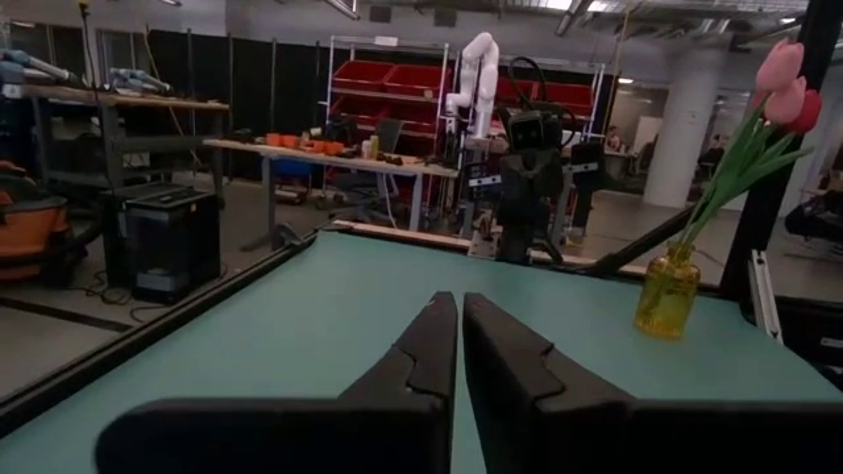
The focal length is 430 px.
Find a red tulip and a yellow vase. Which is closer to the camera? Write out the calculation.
Red tulip: at (804, 124), depth ≈ 46.8 cm
Yellow vase: at (672, 281), depth ≈ 55.6 cm
Comparison: 46.8 < 55.6
Closer to the camera: red tulip
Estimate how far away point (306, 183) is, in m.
4.974
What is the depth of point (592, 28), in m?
4.817
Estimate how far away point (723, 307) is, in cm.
68.9
